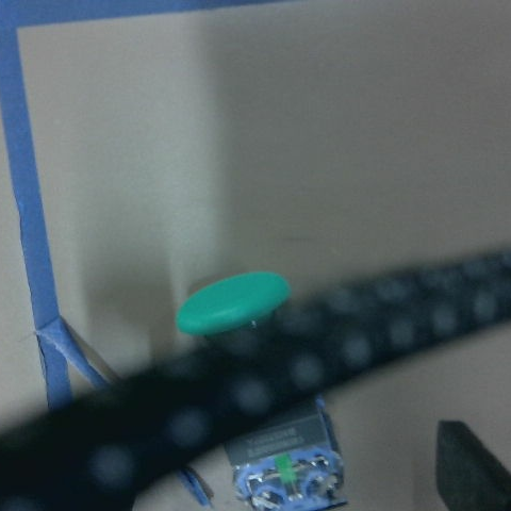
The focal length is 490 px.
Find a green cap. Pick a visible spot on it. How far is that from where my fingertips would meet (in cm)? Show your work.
Where the fingertips would meet: pixel (281, 434), depth ≈ 16.0 cm
Green cap: pixel (236, 300), depth ≈ 15.6 cm
Forward = object depth - fingertip depth = 15.6 - 16.0 = -0.4 cm
Right of the fingertips ≈ -1.4 cm
Down from the fingertips ≈ -4.4 cm
Straight-line distance = sqrt(forward^2 + right^2 + down^2) = sqrt((-0.4)^2 + (-1.4)^2 + (-4.4)^2) = 4.6 cm
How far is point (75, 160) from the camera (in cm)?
17.6
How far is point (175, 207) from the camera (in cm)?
17.8
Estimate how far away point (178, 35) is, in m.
0.168
